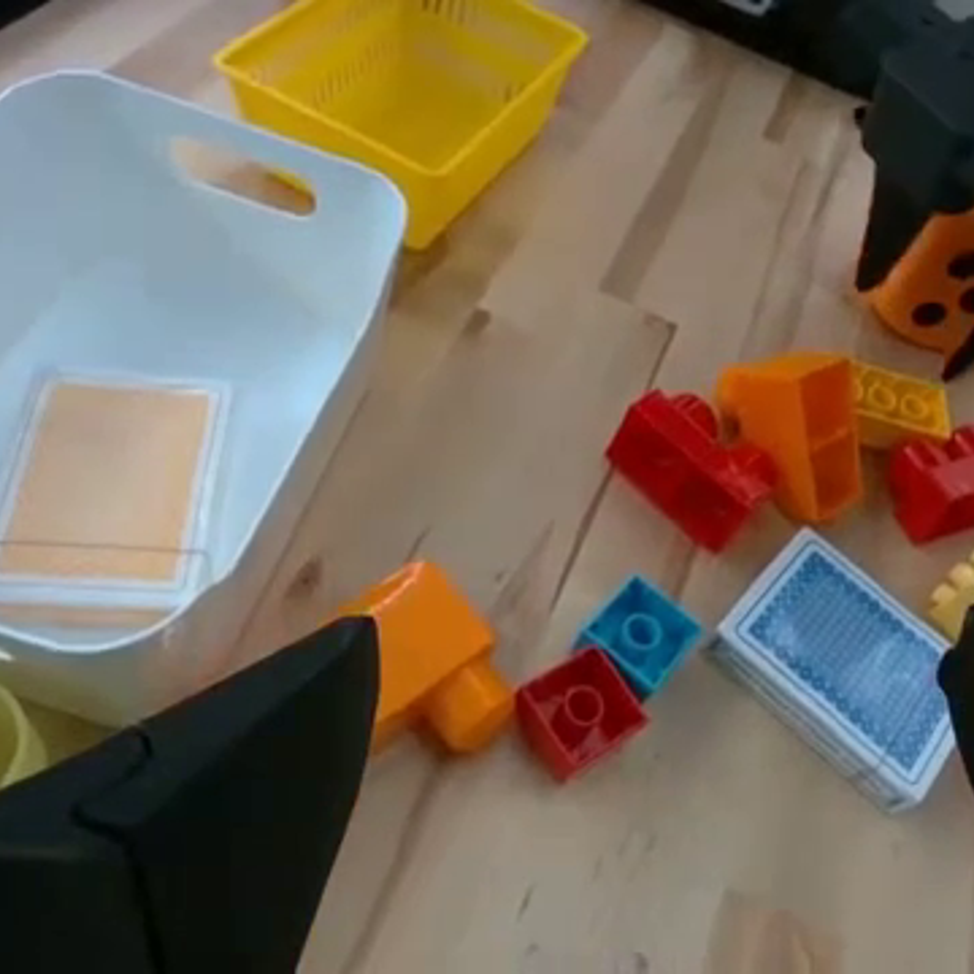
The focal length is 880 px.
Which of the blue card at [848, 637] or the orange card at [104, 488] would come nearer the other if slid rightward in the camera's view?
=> The orange card
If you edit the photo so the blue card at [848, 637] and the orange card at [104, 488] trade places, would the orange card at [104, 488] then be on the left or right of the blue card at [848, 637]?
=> Right
